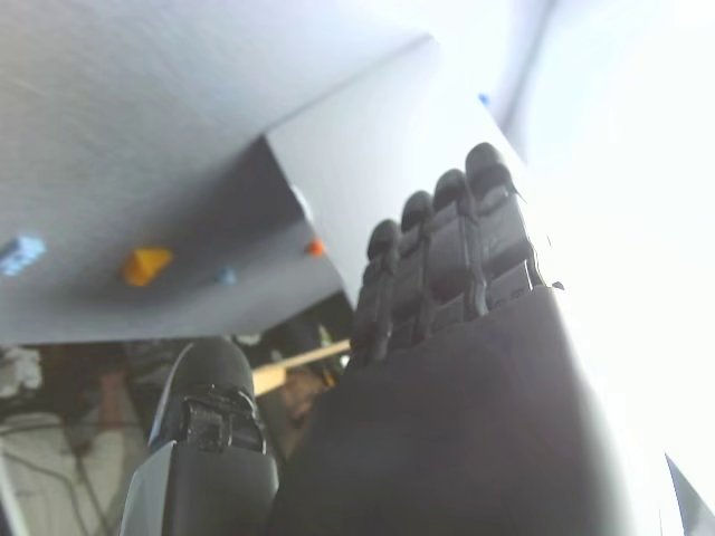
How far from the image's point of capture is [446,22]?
261 mm

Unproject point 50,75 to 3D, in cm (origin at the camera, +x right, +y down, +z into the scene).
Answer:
(-15.2, -9.6, 16.3)

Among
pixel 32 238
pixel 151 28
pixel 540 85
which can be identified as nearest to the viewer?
pixel 151 28

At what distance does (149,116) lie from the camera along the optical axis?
0.691 feet

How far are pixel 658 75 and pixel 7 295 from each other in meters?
0.53

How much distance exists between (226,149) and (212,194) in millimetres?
57

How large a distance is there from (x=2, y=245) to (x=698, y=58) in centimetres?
47.2

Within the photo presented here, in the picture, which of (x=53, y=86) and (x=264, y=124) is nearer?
(x=53, y=86)

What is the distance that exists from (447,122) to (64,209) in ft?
0.87

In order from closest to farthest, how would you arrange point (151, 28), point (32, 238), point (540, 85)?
point (151, 28)
point (32, 238)
point (540, 85)

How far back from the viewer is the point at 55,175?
21.5cm

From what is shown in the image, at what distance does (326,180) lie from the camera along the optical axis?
0.839ft

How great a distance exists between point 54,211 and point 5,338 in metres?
0.21

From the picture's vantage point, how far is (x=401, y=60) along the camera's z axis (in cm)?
26.3

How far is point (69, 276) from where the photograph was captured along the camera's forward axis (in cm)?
31.4

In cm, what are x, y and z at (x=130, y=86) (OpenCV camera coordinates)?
(-13.1, -10.3, 18.8)

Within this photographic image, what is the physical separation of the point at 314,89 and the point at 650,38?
232 mm

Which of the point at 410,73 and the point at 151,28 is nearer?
the point at 151,28

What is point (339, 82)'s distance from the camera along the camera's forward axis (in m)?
0.26

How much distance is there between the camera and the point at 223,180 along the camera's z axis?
0.984 ft

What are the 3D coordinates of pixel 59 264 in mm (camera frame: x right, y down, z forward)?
(-260, -17, 292)

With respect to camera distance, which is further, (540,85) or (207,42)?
(540,85)

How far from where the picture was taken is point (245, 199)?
339 millimetres
